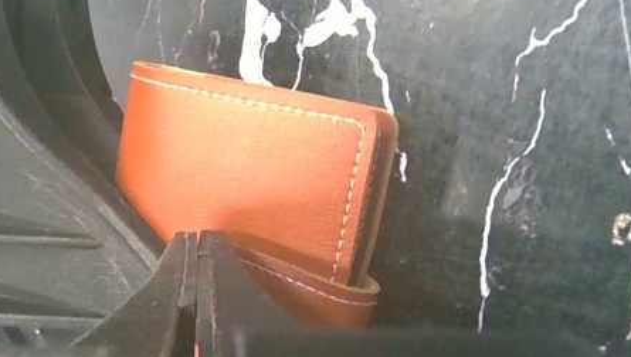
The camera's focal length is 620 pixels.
The camera sees the surface at (345, 210) at a depth of 5.5 inches.
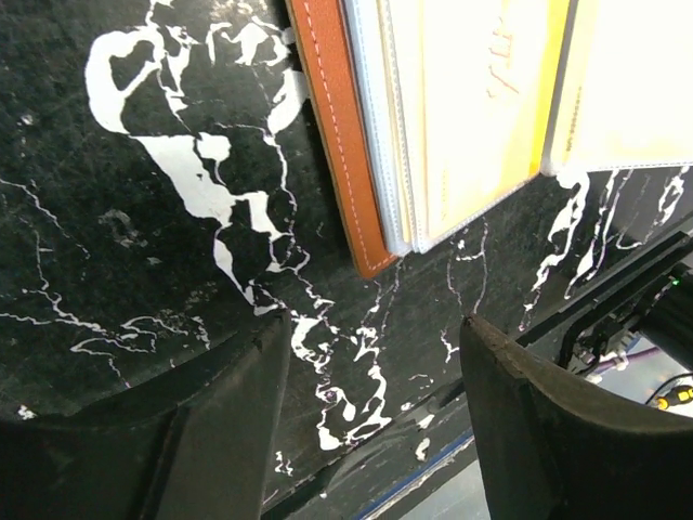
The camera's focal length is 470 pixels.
The camera sees the surface at (367, 89) at a depth of 4.4 inches.
